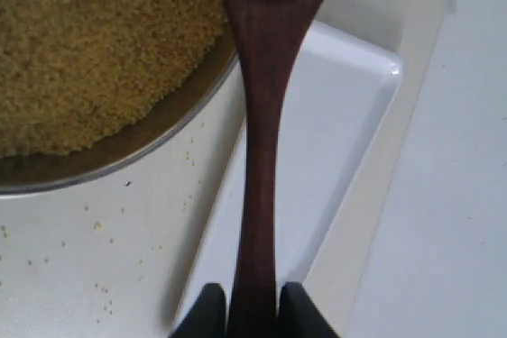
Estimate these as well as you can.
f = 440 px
Input: Work out how far the gripper fingertips are from the metal bowl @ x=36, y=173. (in centimetres) Reply in plain English.
Output: About 7.0 centimetres.
Input: How much approach distance remains between the fingertips and the wooden spoon, in centimetres? Reply in plain English.
Output: The wooden spoon: 1.1 centimetres.
Input: Compute the lateral displacement of the wooden spoon from the center of the fingertips. (in centimetres) Reply in plain English.
Output: Should be 0.4 centimetres right.
Input: Teleop question: on the wrist feed, do I drive up or down to aim at the wooden spoon? Reply in plain English.
Output: Shift up.
